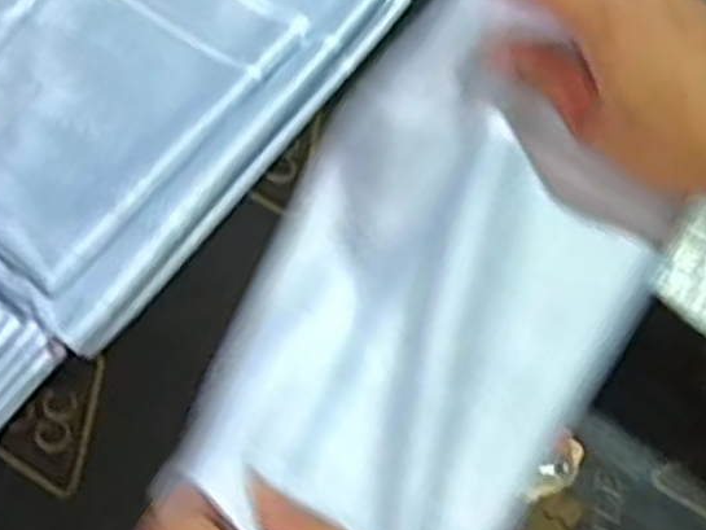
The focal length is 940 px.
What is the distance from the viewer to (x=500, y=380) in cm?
40.7

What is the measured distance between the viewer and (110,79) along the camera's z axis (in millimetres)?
568

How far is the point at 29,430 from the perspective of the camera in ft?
1.724

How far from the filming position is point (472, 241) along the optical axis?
42.1 cm

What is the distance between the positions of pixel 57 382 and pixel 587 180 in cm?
30.7

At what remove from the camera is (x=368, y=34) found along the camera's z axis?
582 millimetres

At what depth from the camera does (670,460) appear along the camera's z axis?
48.5cm

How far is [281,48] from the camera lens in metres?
0.573

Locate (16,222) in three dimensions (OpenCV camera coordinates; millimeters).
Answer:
(-183, -22, 533)

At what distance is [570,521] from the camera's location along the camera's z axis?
480 millimetres

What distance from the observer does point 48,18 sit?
0.572 metres

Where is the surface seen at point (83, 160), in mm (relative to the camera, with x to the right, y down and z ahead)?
(-151, -59, 549)

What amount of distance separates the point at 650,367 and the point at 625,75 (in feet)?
0.609

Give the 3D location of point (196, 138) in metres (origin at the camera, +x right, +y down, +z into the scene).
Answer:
(-0.088, -0.072, 0.551)
